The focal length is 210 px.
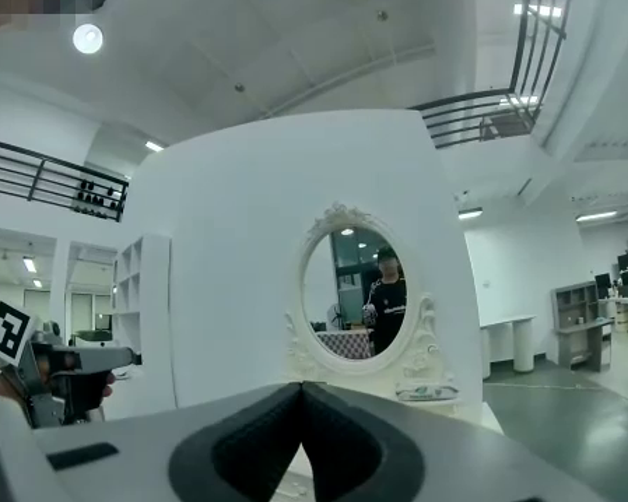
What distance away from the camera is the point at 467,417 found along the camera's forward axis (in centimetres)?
52.9

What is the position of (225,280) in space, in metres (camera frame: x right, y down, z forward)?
(-0.535, 0.170, 1.204)

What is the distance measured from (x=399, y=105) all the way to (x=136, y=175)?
16.352 feet

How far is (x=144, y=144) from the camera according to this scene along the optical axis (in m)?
4.00

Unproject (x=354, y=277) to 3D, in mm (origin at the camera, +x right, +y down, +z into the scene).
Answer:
(174, 112, 888)

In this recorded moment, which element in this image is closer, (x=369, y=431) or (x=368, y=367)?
(x=369, y=431)

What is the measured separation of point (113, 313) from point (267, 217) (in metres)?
2.05

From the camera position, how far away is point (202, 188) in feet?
5.14

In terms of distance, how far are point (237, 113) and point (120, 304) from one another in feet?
16.27

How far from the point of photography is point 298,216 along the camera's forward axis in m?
1.05

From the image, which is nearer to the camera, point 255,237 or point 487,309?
point 255,237

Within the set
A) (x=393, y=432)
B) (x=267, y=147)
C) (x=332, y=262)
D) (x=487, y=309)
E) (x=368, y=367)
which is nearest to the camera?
(x=393, y=432)

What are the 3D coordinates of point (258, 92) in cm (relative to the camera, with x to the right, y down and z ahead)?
(-120.3, -360.4, 420.1)

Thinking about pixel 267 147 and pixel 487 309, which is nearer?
pixel 267 147

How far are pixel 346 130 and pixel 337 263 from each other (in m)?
0.69

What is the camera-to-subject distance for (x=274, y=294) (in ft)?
3.32

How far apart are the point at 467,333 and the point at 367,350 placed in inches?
15.28

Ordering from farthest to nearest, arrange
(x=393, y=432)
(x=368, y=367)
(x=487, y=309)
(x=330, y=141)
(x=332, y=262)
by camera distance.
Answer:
(x=487, y=309) > (x=330, y=141) > (x=332, y=262) > (x=368, y=367) > (x=393, y=432)

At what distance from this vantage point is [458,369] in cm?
59.8

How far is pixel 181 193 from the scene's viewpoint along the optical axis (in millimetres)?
1737

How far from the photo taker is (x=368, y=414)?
0.220 ft

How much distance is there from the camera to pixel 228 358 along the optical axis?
107.4 centimetres

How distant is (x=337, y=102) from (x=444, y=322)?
5057 millimetres
